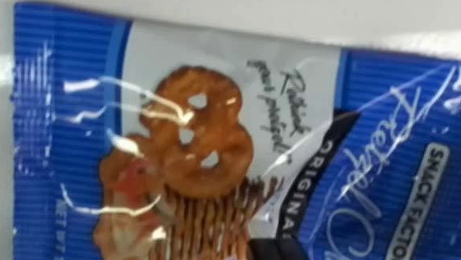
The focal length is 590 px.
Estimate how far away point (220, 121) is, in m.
0.205
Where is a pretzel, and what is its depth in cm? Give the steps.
Pixel: (198, 180)
Edge pixels: (176, 70), (225, 193)
Span in the image = √((225 - 176)² + (193 - 70)²) = 132 px
Actual span ≈ 4.7 cm
Distance = focal length · actual span / span in the image = 590 · 4.7 / 132 = 21.0 cm
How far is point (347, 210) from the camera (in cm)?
22.2
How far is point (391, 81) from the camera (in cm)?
20.9
